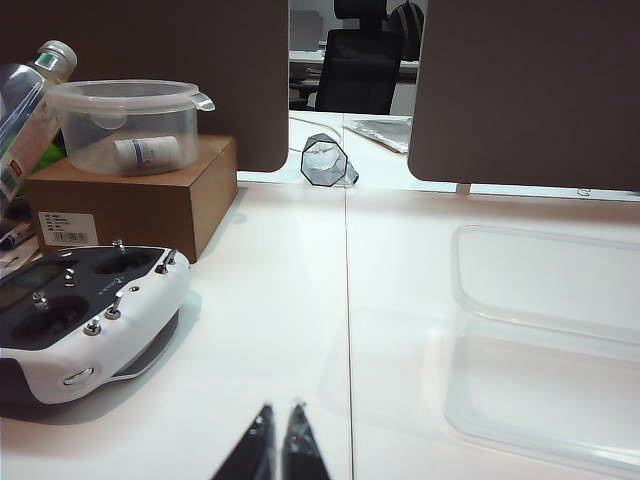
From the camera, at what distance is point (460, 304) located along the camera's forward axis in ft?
1.491

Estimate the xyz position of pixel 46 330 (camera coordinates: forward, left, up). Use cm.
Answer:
(29.9, 18.5, -5.9)

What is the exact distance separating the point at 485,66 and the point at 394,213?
249 millimetres

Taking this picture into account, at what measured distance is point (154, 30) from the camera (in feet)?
2.054

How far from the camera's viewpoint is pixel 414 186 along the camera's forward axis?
30.86 inches

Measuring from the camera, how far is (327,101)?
235.3 cm

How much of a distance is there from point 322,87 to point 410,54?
2.142ft

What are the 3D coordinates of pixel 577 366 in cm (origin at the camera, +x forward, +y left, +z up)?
(38.1, -20.8, -10.5)

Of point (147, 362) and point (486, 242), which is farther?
point (486, 242)

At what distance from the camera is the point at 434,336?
1.335 ft

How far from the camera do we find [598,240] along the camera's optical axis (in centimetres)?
61.4

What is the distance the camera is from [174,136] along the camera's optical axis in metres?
0.493

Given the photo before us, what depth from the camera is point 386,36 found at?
2.244 m

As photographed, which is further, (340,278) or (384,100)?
(384,100)

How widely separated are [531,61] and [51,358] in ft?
2.222

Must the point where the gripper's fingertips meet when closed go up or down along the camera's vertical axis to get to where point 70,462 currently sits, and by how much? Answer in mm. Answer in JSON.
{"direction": "down", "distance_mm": 96}

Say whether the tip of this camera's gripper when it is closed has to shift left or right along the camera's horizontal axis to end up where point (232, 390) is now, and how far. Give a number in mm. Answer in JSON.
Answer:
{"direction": "left", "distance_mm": 61}

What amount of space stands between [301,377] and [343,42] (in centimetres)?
220.1

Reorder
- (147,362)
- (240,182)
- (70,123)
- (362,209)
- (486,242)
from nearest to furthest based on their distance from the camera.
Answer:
1. (147,362)
2. (70,123)
3. (486,242)
4. (362,209)
5. (240,182)

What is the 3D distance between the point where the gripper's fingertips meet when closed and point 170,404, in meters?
0.259

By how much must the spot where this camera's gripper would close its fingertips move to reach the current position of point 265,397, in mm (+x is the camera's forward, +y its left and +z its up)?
(236, 37, -76)

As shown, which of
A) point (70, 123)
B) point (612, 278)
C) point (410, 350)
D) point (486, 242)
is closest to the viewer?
point (410, 350)

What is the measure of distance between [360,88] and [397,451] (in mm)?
2208

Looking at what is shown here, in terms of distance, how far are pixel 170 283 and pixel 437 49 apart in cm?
51.0

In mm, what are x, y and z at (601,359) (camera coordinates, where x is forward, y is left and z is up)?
(391, -234, -101)

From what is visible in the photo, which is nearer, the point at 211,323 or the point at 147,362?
the point at 147,362

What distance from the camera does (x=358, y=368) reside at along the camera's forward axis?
14.30 inches
